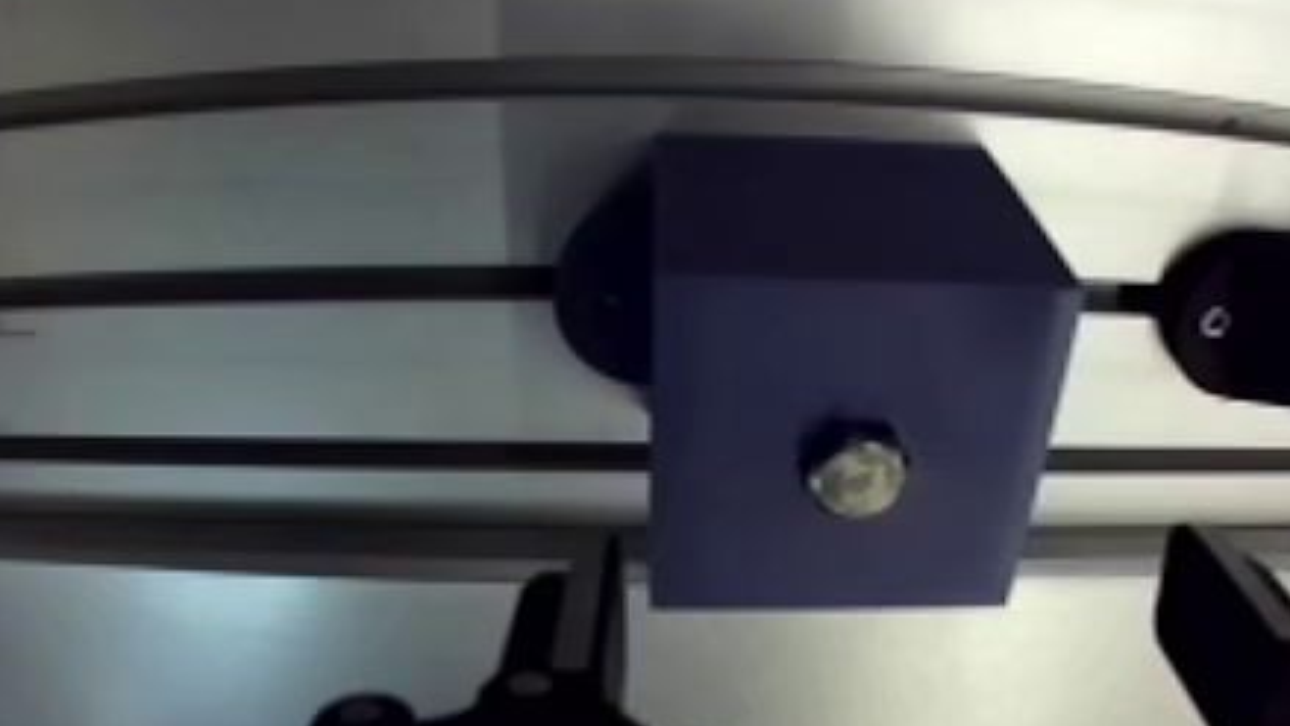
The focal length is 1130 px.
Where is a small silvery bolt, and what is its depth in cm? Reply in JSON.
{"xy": [853, 465], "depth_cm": 20.2}
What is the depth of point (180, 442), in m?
0.290
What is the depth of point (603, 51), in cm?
23.0
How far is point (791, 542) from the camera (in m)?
0.217
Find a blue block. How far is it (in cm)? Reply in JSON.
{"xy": [868, 298], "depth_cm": 18.8}
